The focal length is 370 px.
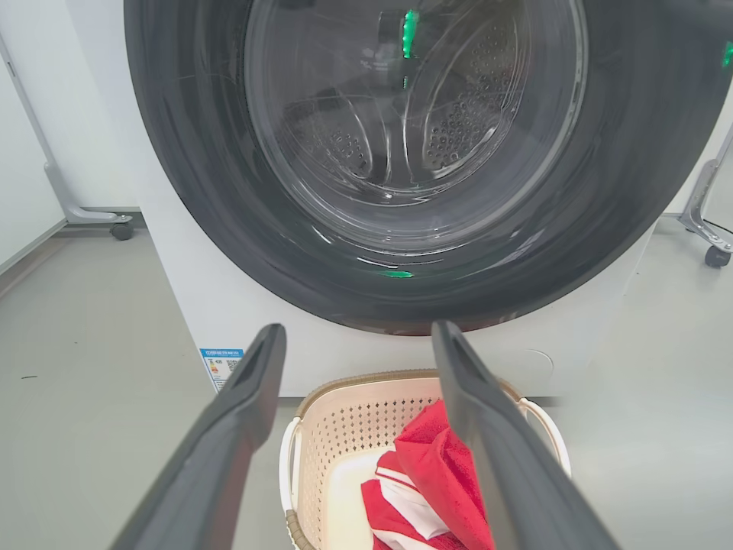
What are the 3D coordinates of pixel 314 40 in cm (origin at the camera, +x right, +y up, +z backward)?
(-4.9, 22.5, -36.2)

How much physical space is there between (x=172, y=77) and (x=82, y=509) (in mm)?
481

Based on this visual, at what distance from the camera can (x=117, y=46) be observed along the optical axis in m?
0.34

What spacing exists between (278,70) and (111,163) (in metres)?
0.88

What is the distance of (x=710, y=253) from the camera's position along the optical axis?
0.99 meters

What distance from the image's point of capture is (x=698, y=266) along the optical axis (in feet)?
3.29

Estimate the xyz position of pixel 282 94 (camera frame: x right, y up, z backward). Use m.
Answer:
(-0.085, 0.183, -0.381)

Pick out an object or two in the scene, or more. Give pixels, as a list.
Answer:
- round glossy black door (209,192)

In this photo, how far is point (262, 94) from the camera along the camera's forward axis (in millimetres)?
375

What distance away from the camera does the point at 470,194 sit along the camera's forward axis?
417mm

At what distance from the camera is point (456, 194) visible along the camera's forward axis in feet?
1.38

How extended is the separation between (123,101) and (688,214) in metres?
1.34

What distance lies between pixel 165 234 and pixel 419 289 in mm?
315

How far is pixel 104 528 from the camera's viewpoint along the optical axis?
0.39 metres

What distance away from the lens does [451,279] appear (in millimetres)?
423
